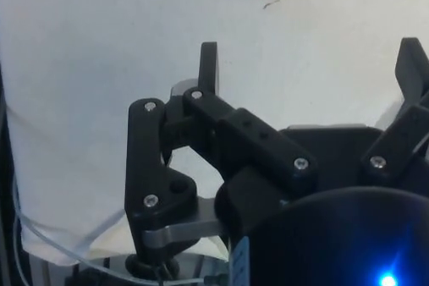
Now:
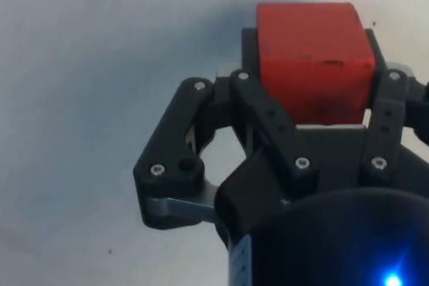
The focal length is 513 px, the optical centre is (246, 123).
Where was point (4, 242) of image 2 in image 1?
[43, 132]
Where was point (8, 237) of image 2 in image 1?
[46, 127]
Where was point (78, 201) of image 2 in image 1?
[103, 93]
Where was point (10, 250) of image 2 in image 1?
[48, 139]
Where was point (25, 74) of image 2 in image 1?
out of view
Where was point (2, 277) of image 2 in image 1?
[40, 166]
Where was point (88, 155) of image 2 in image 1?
[111, 48]
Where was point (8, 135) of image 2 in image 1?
[47, 30]
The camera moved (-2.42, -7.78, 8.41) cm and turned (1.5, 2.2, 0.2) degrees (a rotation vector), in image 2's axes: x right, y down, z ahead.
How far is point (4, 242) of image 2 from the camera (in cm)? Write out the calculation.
In image 1: (43, 132)
Lens distortion: small
Without the rotation = (43, 132) rotated by (-1.5, -2.2, -0.2) degrees = (20, 146)
Parallax in y = 146 - 242 = -96 px
Pixels from centre = 146 - 123 = 23 px
Depth = (focal length * move down - pixels from centre * move ahead) / parallax = (513 * (-7.78) - 23 * 8.41) / (-96) = (-3991.14 - 193.43) / (-96) = -4184.57 / (-96) = 43.6 cm
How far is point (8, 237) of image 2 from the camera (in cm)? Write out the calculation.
In image 1: (46, 127)
Lens distortion: small
Without the rotation = (46, 127) rotated by (-1.5, -2.2, -0.2) degrees = (23, 141)
Parallax in y = 141 - 237 = -96 px
Pixels from centre = 141 - 123 = 18 px
Depth = (focal length * move down - pixels from centre * move ahead) / parallax = (513 * (-7.78) - 18 * 8.41) / (-96) = (-3991.14 - 151.38) / (-96) = -4142.52 / (-96) = 43.2 cm
